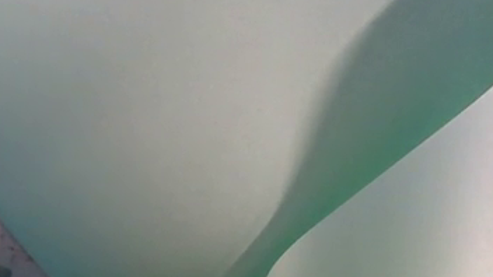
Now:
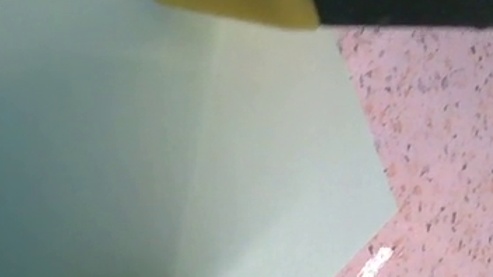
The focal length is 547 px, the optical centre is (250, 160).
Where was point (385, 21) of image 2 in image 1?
moved
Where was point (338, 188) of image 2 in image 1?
out of view
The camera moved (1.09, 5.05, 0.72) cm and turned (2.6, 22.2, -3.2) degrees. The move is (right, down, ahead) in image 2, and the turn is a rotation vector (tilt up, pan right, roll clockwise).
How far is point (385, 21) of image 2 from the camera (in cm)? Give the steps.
In image 1: it moved, so can't triangulate
Depth by eye ~ 6.7 cm
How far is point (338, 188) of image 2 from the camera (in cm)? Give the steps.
In image 1: out of view, so can't triangulate
Depth by eye ~ 13.3 cm
